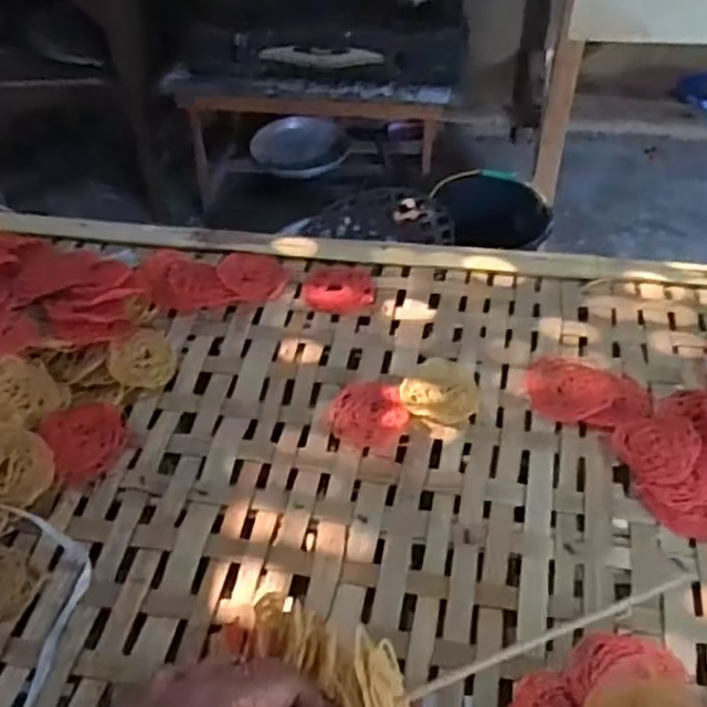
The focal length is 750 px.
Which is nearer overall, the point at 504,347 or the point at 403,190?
the point at 504,347

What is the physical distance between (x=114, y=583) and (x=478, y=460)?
286 millimetres

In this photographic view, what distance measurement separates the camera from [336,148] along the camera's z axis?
235.3cm

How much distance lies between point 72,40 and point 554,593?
2147mm

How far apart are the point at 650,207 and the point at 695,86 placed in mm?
446

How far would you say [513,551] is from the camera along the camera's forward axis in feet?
1.780

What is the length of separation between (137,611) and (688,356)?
494 millimetres

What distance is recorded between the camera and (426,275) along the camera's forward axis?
726 millimetres

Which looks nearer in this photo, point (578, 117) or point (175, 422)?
point (175, 422)

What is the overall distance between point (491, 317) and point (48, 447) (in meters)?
0.393

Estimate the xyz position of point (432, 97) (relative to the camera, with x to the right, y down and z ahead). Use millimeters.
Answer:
(212, -687, 2008)

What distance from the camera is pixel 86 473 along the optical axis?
0.591 m

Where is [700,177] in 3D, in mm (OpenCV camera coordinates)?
(1178, -598, 2535)

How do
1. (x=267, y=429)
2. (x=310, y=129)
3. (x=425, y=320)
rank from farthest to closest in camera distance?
(x=310, y=129)
(x=425, y=320)
(x=267, y=429)

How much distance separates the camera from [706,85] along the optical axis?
7.078 ft

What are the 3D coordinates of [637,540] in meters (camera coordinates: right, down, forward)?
(0.208, 0.137, 0.548)

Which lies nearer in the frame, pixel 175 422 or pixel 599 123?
pixel 175 422

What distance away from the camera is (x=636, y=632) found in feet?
1.657

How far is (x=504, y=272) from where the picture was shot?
72.4 cm

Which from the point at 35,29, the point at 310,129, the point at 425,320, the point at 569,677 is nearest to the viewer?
the point at 569,677

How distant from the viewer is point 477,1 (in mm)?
2255

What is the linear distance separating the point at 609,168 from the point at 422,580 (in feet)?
7.575

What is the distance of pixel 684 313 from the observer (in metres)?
0.685
